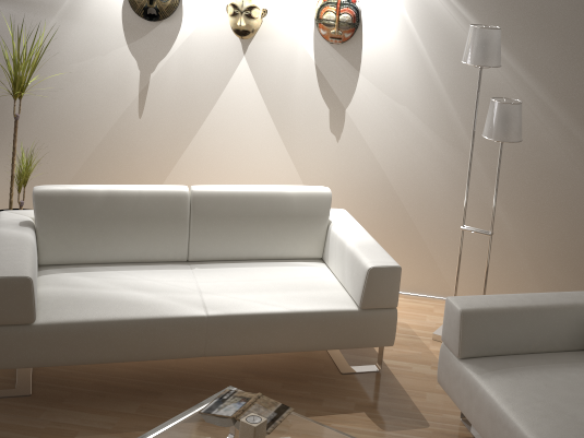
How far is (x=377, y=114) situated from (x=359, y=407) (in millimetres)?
1758

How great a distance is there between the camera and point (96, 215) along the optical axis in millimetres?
4740

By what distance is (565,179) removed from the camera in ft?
17.7

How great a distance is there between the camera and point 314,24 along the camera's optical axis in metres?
5.42

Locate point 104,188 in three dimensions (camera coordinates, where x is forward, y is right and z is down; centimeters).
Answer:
(477, -90, -16)

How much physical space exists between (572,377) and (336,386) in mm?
1158

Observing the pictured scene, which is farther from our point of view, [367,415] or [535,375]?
[367,415]

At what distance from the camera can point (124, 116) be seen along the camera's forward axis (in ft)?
19.0

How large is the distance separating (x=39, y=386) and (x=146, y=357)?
0.51 metres

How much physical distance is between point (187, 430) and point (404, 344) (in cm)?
170

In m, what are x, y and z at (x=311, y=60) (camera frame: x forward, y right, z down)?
(5.48, 0.11, -0.90)

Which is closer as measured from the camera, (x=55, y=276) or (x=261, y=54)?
(x=55, y=276)

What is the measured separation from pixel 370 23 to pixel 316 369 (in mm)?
1912

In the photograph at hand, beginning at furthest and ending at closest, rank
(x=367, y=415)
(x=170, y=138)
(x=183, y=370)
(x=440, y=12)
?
1. (x=170, y=138)
2. (x=440, y=12)
3. (x=183, y=370)
4. (x=367, y=415)

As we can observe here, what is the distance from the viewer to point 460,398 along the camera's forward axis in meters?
4.07

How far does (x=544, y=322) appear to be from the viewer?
4157mm

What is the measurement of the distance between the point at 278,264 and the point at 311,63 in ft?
4.09

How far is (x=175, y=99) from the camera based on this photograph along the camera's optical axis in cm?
570

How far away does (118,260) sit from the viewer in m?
4.80

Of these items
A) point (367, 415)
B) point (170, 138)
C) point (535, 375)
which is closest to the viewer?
point (535, 375)

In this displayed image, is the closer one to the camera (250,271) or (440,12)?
(250,271)

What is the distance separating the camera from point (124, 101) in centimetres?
576

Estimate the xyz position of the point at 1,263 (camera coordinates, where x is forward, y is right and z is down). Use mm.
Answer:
(4196, -1185, 164)
